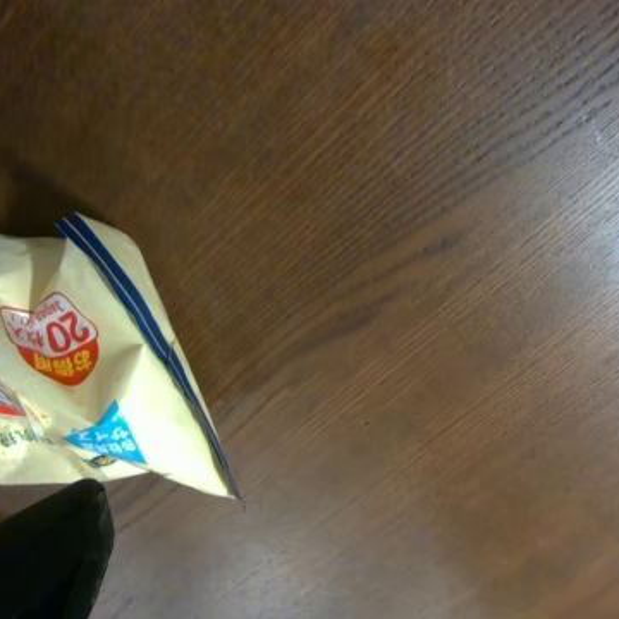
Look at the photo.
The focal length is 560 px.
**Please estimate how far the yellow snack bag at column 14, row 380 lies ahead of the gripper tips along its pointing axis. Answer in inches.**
Approx. 3.6 in.

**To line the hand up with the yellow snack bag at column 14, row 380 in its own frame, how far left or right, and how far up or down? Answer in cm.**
Move 12.6 cm to the left and 3.1 cm down.

